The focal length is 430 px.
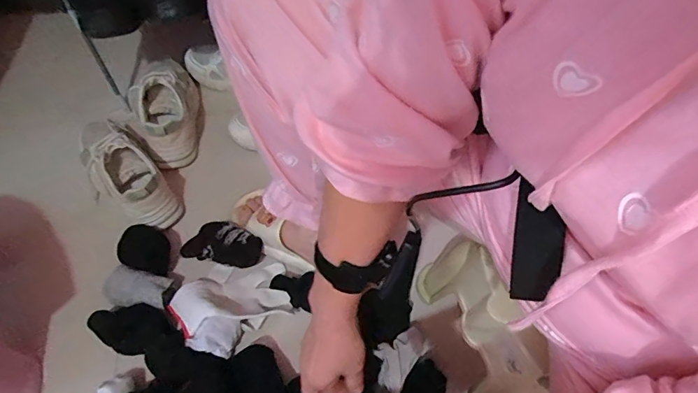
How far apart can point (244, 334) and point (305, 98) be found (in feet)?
1.42

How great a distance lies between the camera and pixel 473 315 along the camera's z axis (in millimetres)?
540

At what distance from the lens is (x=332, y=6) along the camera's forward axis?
13.48 inches

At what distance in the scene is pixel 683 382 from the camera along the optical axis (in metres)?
0.23

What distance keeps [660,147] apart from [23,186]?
1.08m

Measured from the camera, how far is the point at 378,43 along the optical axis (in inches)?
10.55

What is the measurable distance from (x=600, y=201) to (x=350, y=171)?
16.9 cm

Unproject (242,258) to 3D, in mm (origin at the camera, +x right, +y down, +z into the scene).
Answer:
(-166, 96, 678)

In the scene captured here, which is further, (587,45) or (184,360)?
(184,360)

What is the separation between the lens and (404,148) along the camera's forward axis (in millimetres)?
306

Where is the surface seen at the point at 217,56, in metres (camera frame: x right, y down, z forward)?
(-0.272, -0.289, 0.897)

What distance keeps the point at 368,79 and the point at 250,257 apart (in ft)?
1.52

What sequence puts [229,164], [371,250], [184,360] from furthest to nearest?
[229,164] → [184,360] → [371,250]

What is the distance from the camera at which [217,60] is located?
0.90 metres

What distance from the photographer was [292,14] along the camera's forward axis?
0.34 metres

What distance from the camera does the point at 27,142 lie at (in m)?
0.88

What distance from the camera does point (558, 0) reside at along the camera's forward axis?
0.19 m

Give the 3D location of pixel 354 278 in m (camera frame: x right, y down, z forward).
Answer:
(0.005, 0.079, 0.419)

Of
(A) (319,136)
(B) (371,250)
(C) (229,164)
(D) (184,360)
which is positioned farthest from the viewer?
(C) (229,164)

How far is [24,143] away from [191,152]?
37.1 cm

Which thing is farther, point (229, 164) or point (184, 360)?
point (229, 164)

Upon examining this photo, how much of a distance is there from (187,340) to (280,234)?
0.20 metres

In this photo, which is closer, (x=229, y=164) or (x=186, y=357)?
(x=186, y=357)
